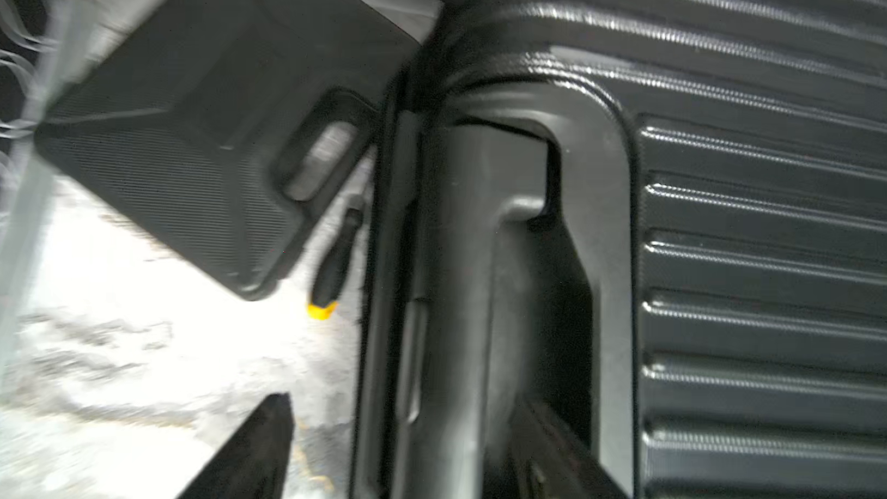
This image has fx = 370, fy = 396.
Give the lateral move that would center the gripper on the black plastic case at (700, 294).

Right: 10.4 centimeters

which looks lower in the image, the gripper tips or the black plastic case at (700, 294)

The gripper tips

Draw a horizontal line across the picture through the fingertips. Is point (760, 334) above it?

Yes

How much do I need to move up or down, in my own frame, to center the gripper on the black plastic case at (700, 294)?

Up: 0.7 centimeters

